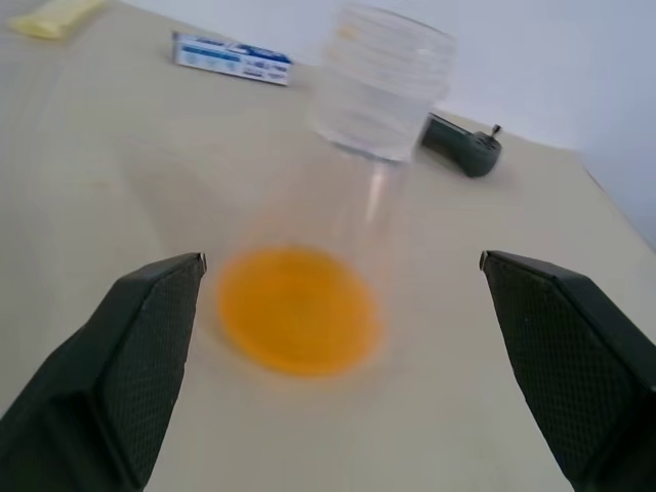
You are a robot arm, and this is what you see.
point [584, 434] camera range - 0.064m
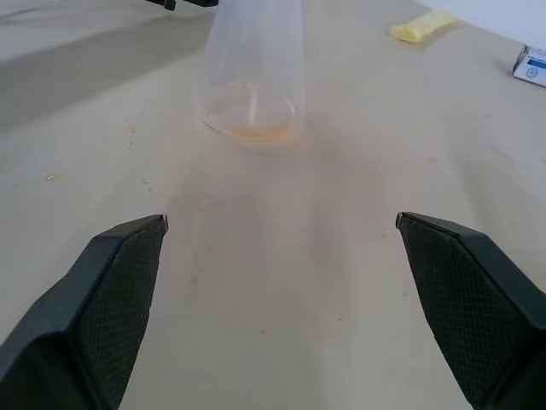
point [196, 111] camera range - 0.259m
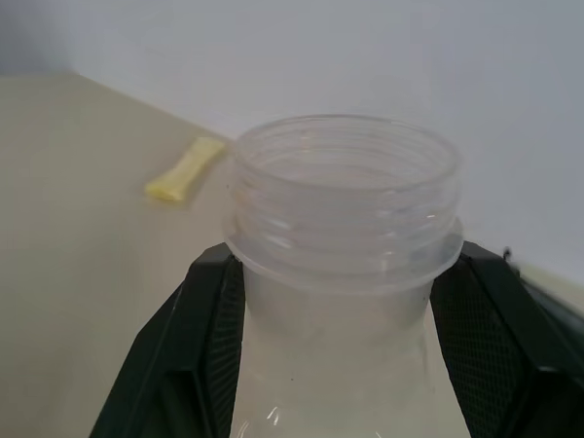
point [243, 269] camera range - 0.079m
